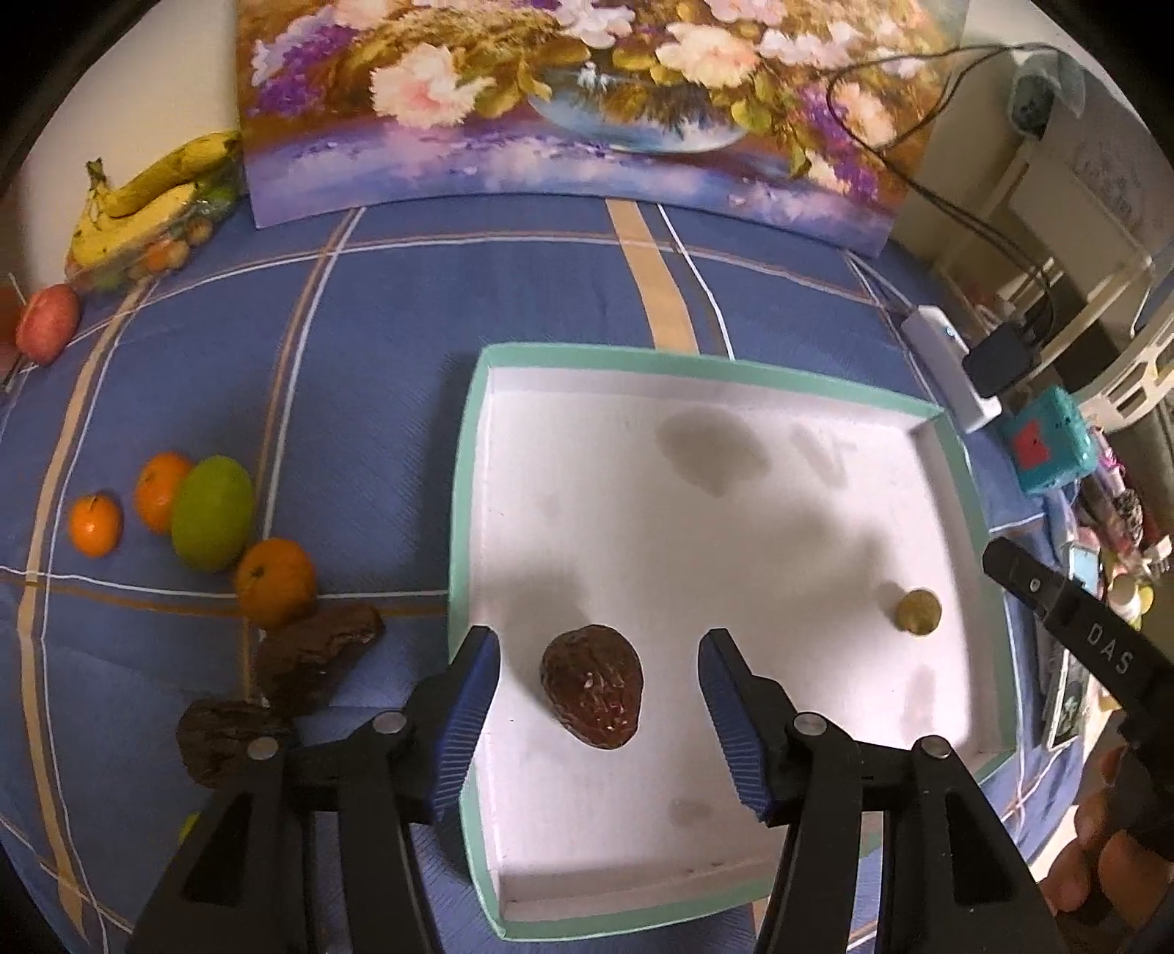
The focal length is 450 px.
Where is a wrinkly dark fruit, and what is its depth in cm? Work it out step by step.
Pixel: (593, 677)
Opposite edges: (551, 703), (642, 673)
Span in pixels = √((642 − 551)² + (703 − 673)²) = 96 px
Actual span ≈ 3.1 cm
Distance from the camera = focal length × actual span / span in pixels = 450 × 3.1 / 96 = 14.5 cm
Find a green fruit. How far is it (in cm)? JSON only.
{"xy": [213, 501], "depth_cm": 13.2}
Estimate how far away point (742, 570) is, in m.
0.19
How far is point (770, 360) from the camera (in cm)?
23.8
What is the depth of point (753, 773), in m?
0.07
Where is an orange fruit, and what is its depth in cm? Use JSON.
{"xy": [275, 581], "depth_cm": 13.1}
